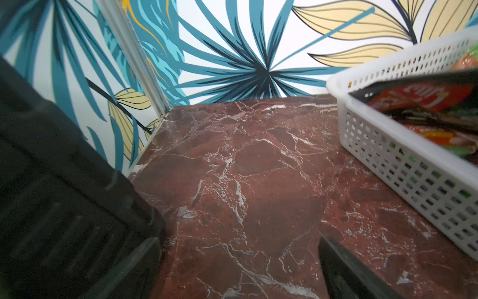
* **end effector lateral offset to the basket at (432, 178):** 7.4 in right.
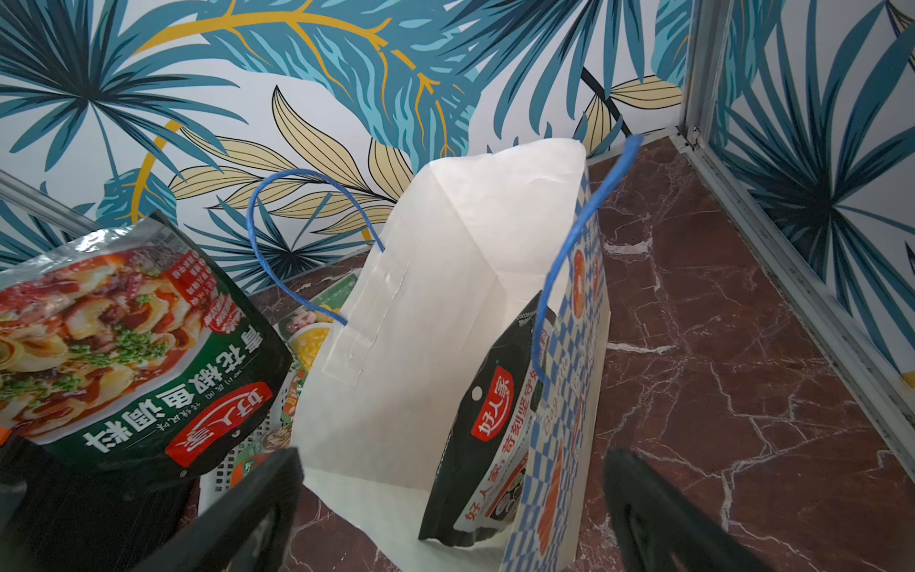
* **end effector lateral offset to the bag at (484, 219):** 1.5 in right.
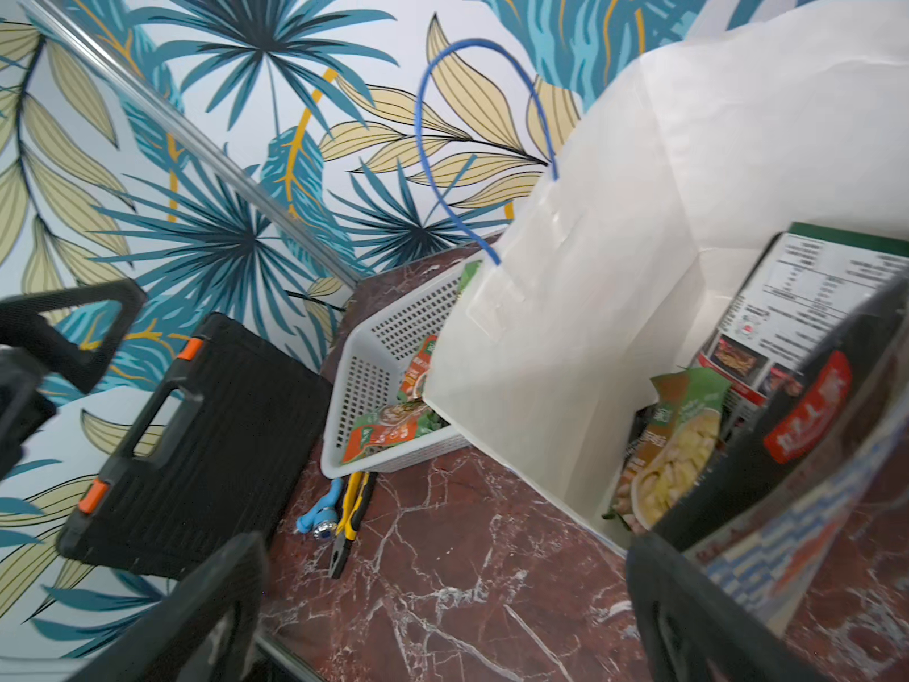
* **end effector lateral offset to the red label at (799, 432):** 5.7 in right.
